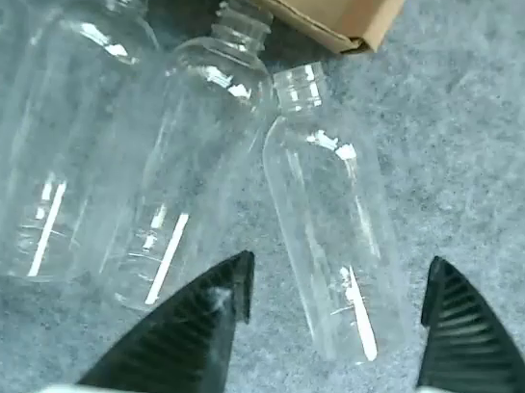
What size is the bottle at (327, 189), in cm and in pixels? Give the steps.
True size ≈ 14.0 cm
Opposite edges: (293, 68), (375, 358)
Size in the image = √((375 − 293)² + (358 − 68)²) = 301 px
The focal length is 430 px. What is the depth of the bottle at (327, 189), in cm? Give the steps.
Distance from the camera = focal length × true size / size in the image = 430 × 14.0 / 301 = 20.0 cm
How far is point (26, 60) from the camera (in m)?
0.165
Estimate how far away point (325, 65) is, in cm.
17.5
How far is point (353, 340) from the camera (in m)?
0.205
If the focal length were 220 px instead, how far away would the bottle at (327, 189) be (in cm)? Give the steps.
Distance from the camera = focal length × true size / size in the image = 220 × 14.0 / 301 = 10.2 cm
